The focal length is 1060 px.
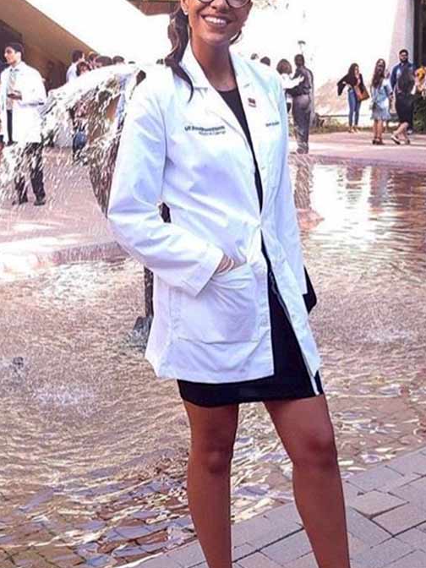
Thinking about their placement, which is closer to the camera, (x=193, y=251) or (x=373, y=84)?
(x=193, y=251)

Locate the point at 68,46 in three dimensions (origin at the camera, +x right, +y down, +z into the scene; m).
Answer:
(-3.21, -5.30, 23.71)

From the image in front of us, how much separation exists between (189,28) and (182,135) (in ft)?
1.26

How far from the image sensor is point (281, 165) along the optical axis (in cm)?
305

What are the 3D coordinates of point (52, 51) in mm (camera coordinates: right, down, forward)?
(-3816, -5528, 25367)

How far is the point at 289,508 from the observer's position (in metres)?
4.07

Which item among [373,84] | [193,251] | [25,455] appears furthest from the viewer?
[373,84]

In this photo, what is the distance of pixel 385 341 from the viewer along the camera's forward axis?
6883 millimetres

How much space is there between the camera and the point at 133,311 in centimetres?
777

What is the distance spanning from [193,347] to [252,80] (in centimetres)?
79

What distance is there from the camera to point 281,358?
2.96m

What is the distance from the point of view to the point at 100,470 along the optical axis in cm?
486

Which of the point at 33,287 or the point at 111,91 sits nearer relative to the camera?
the point at 111,91

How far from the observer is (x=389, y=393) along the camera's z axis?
587 centimetres

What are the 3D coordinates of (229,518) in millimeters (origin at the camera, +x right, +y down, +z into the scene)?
(50, 707, 3174)

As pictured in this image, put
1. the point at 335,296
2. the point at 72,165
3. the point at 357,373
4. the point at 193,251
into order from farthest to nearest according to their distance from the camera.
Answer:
1. the point at 72,165
2. the point at 335,296
3. the point at 357,373
4. the point at 193,251

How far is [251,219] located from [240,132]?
0.24m

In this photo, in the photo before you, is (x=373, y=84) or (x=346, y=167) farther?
(x=373, y=84)

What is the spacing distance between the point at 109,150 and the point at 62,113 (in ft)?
8.45

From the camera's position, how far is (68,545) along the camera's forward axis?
412cm

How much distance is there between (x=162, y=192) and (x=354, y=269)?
6342mm

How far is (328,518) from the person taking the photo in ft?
9.96

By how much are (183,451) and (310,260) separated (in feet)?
15.4
